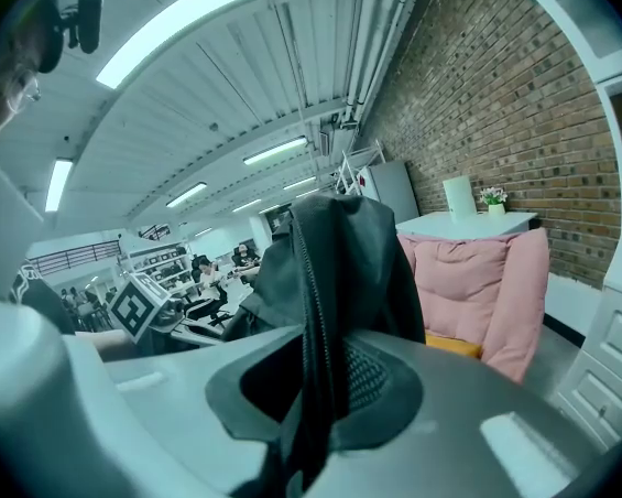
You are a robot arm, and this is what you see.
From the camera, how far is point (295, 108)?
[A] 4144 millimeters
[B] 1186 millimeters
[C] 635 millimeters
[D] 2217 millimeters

D

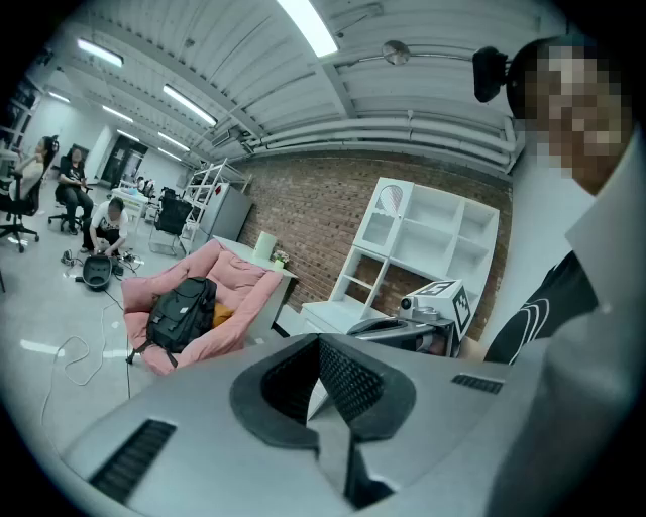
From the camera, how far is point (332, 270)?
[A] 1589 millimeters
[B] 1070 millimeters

A

